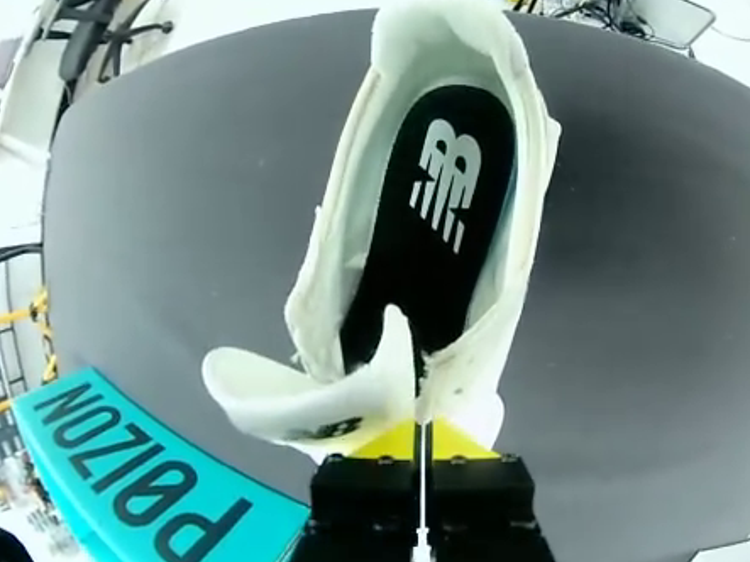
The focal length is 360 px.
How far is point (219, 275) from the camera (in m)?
0.25
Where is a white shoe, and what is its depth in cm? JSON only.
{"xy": [430, 214], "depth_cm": 16.2}
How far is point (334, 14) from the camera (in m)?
0.20
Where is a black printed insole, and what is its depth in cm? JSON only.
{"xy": [452, 154], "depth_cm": 15.2}
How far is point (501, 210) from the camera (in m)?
0.16
